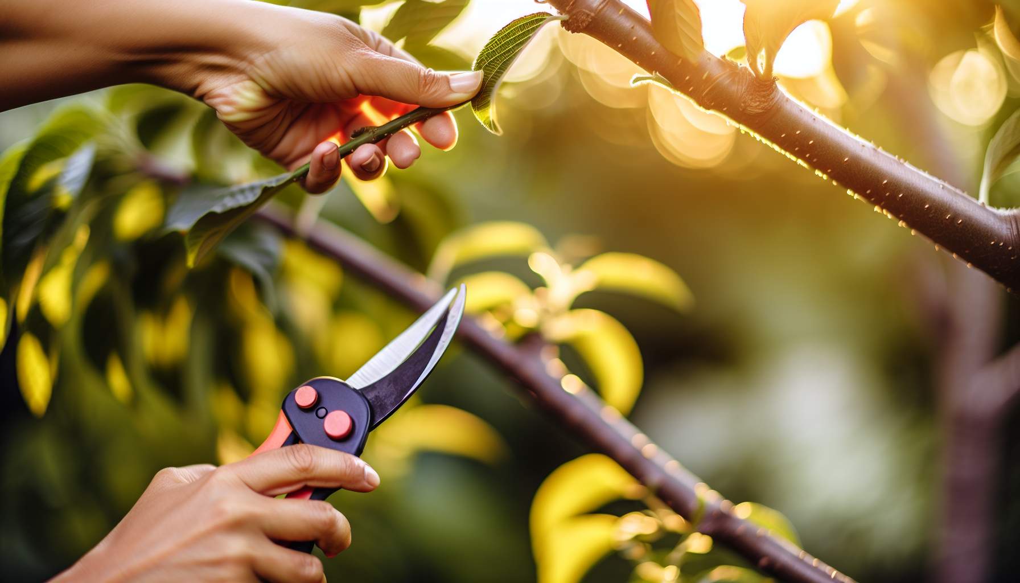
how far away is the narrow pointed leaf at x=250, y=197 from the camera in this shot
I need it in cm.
That's 33.3 cm.

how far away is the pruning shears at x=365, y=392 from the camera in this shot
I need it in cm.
That's 37.1 cm.

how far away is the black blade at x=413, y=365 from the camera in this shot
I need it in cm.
That's 37.5 cm.

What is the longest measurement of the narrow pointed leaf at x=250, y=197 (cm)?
It's about 14.0 cm long.

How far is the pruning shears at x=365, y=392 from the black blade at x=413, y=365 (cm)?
~2.6 cm

